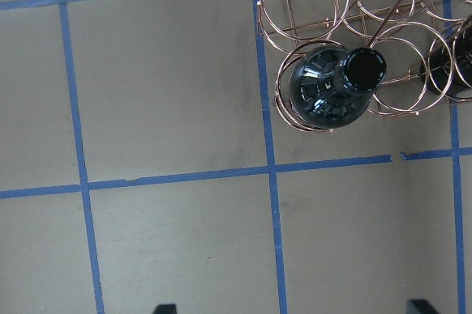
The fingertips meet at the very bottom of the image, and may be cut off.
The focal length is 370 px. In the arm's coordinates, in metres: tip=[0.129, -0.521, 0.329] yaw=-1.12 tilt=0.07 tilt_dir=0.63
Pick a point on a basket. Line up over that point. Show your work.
Basket: at (324, 10)
Going straight down, the gripper lands at: (274, 210)
Offset right in the image ≈ 0.067 m
Offset up in the image ≈ 0.252 m
Image right, in the arm's axes = (cos(yaw), sin(yaw)) = (cos(-1.12), sin(-1.12)) = (0.436, -0.900)
Image up, in the arm's axes = (-sin(yaw), cos(yaw)) = (0.900, 0.436)
Move = offset right × image right + offset up × image up = 0.067 × (0.436, -0.900) + 0.252 × (0.900, 0.436) = (0.256, 0.050) m
Target = tip + move = (0.129, -0.521) + (0.256, 0.050) = (0.385, -0.471) m
Length of the move = √(0.256² + 0.050²) = 0.261 m
Lined up already (within 0.02 m)? 0.261 ≥ 0.02, so no
